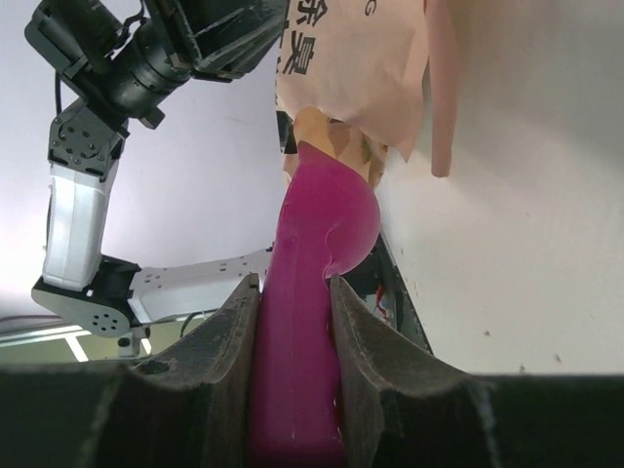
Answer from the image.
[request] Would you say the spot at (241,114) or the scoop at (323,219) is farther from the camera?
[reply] the spot at (241,114)
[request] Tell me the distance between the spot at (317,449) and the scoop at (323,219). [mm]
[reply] about 100 mm
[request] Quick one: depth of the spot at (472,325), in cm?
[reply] about 26.2 cm
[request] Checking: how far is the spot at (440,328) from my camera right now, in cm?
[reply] about 34.2 cm
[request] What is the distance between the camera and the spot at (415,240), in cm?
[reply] about 38.4 cm
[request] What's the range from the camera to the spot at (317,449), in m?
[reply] about 0.085 m
